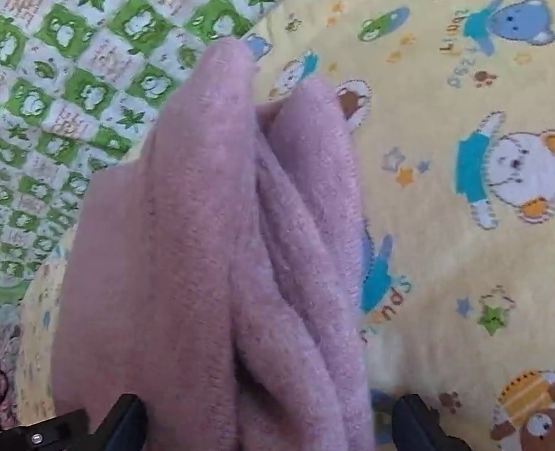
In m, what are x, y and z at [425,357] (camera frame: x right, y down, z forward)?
(0.045, 0.038, 0.102)

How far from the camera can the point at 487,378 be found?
0.280 feet

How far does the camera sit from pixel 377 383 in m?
0.112

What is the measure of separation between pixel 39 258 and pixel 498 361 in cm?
59.2

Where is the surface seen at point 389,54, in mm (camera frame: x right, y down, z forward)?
(45, -72, 141)

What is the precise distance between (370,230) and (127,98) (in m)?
0.261

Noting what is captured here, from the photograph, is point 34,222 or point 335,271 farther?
point 34,222

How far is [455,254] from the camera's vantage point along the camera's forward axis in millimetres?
102

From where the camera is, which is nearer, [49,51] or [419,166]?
[419,166]

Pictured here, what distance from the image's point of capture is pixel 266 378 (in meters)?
0.090

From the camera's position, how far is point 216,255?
0.101m

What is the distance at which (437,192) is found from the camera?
4.32 inches

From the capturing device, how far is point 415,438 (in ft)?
0.278

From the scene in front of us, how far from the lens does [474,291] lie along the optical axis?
0.095 m

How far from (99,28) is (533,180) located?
291 millimetres

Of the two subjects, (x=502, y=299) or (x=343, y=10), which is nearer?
(x=502, y=299)

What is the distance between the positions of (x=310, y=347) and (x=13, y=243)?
1.736 ft

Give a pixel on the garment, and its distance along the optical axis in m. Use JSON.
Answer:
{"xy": [223, 292], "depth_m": 0.098}
